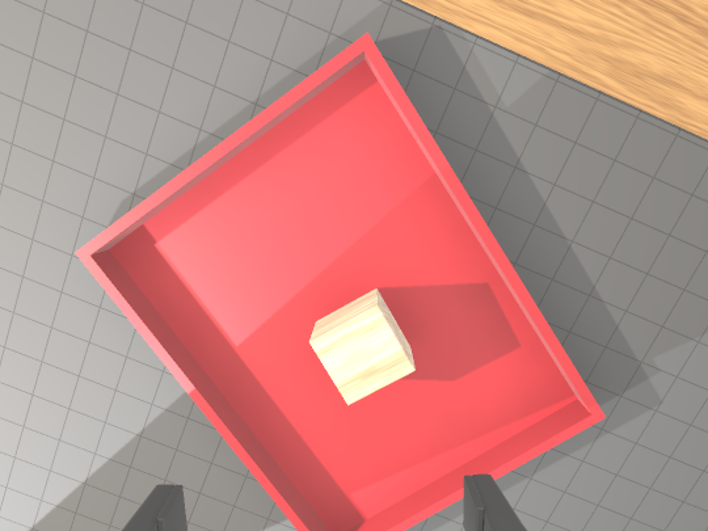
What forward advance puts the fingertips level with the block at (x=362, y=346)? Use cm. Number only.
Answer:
17.9
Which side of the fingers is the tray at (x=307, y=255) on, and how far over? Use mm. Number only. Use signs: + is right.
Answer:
-20
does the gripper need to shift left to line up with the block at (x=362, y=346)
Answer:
No
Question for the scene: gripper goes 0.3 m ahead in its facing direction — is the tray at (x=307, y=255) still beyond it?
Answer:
No
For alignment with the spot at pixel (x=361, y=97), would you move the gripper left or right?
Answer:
right
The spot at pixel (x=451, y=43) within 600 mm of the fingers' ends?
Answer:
Yes
